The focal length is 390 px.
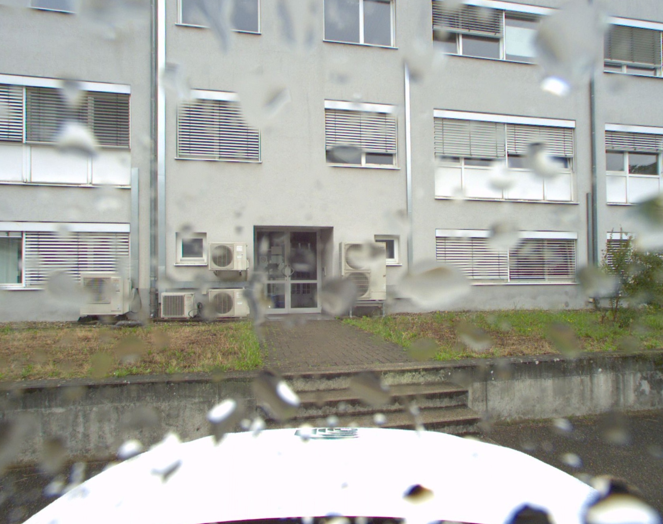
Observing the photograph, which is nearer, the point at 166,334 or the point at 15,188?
the point at 166,334

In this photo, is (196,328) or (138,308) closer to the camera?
(196,328)

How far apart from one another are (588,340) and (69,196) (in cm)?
991

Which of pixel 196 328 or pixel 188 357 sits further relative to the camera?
pixel 196 328

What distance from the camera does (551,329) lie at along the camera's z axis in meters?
6.27

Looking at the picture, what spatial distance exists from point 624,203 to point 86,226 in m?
14.0

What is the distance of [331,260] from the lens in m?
9.71

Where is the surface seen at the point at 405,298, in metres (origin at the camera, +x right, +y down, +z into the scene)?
(1.85, 0.92, 9.76)

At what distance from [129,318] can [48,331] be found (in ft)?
5.42

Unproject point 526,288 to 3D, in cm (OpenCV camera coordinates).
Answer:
(522, 72, 1051)

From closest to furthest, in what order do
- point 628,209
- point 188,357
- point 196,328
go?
point 188,357 < point 196,328 < point 628,209

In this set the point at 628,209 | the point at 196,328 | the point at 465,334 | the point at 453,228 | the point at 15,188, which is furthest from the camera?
the point at 628,209

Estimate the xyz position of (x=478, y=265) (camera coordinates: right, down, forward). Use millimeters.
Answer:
(3852, 103, 10305)

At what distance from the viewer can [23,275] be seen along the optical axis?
26.3 ft

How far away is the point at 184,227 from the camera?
343 inches

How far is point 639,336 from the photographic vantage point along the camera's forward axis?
17.6 ft

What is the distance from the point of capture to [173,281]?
854 cm

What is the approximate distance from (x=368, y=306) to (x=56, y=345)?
641 centimetres

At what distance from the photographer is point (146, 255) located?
8.50m

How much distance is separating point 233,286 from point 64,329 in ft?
10.9

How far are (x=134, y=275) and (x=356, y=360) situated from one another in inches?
247

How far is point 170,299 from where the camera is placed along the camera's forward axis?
8182 mm

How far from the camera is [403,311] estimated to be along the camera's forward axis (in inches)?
381
